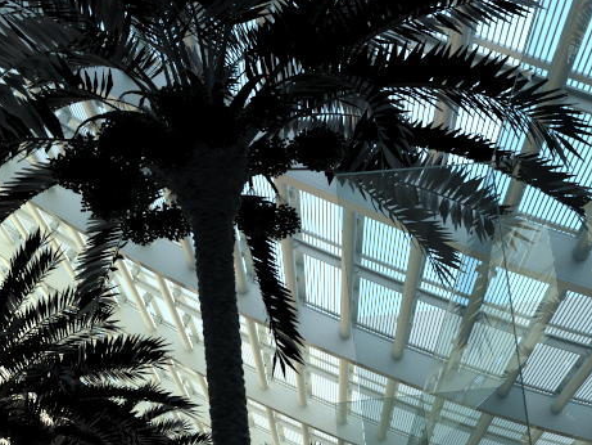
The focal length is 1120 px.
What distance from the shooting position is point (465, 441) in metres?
3.34

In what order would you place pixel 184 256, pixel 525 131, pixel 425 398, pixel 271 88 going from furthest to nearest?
pixel 184 256
pixel 271 88
pixel 425 398
pixel 525 131

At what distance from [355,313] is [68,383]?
26.9 feet

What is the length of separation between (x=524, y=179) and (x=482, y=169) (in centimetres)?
49

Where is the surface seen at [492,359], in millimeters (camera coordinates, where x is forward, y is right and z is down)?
(3441, 607, 413)

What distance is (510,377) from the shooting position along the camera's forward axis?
11.2 feet

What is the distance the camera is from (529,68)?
3.08 m

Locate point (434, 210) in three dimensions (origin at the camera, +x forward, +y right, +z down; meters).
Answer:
(3.65, 0.44, -0.04)

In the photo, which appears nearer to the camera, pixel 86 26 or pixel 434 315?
pixel 434 315

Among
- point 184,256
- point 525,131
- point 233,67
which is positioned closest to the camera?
point 525,131

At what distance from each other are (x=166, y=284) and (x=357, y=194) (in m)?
18.4

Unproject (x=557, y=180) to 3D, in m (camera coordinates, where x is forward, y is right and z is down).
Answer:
(2.82, 0.65, -0.10)

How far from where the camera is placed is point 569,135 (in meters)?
2.69

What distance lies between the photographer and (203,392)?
28.9m

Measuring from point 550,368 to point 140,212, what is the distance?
508 cm

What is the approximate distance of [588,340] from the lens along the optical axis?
259cm

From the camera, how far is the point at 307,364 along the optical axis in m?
22.2

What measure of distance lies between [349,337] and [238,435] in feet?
40.9

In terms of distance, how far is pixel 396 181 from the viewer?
3687 mm

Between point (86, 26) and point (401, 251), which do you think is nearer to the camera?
point (401, 251)

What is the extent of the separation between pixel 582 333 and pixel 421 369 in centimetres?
86

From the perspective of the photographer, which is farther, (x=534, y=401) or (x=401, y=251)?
(x=401, y=251)

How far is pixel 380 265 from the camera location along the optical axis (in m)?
3.58
